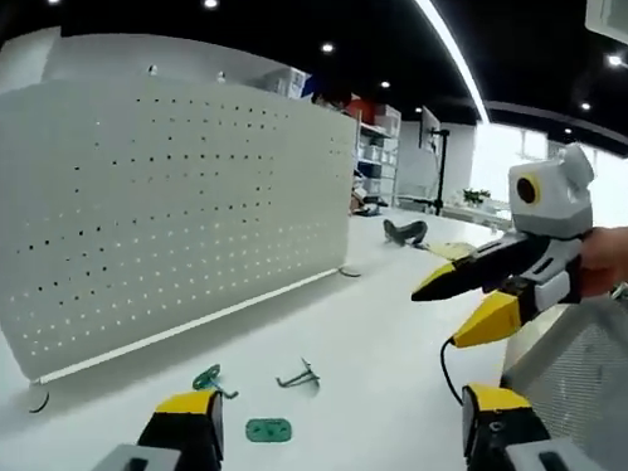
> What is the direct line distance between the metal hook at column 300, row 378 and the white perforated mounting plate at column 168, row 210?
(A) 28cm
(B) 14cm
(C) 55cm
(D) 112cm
(A) 28cm
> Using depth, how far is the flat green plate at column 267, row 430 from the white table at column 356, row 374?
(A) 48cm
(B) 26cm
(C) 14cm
(C) 14cm
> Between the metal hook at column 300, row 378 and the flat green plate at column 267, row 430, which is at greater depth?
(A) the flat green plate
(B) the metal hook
(B) the metal hook
